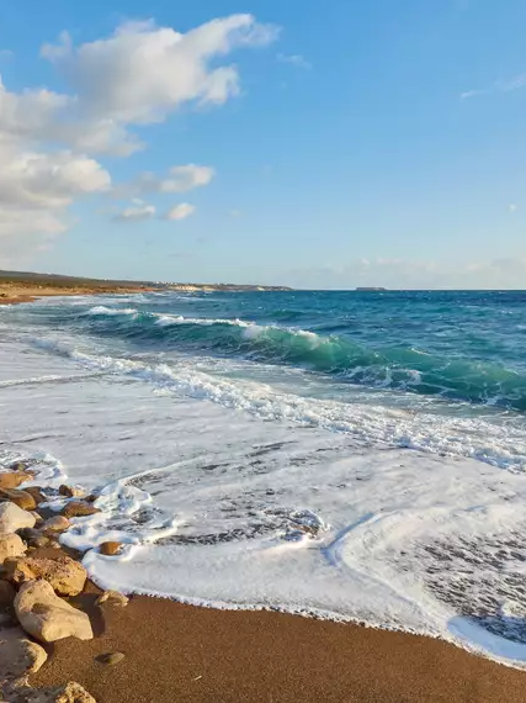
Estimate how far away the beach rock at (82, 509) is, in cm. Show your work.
Edge pixels: (62, 509), (98, 509)
Real size: about 32.4 cm
Size in the image = 98 - 62 = 36 px
Focal length: about 530 px
Depth = focal length * real size / size in the image = 530 * 32.4 / 36 = 477.0 cm
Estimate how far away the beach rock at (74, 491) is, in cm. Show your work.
Edge pixels: (58, 489), (86, 494)
Real size: about 27.9 cm
Size in the image = sqrt((86 - 58)^2 + (494 - 489)^2) = 28 px
Depth = focal length * real size / size in the image = 530 * 27.9 / 28 = 528.1 cm
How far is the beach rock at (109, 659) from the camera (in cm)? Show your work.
Edge pixels: (97, 660), (124, 655)
Real size: about 14.5 cm
Size in the image = sqrt((124 - 97)^2 + (660 - 655)^2) = 27 px
Depth = focal length * real size / size in the image = 530 * 14.5 / 27 = 284.6 cm
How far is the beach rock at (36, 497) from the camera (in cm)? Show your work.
Edge pixels: (27, 486), (38, 506)
Real size: about 21.0 cm
Size in the image = sqrt((38 - 27)^2 + (506 - 486)^2) = 23 px
Depth = focal length * real size / size in the image = 530 * 21.0 / 23 = 483.9 cm
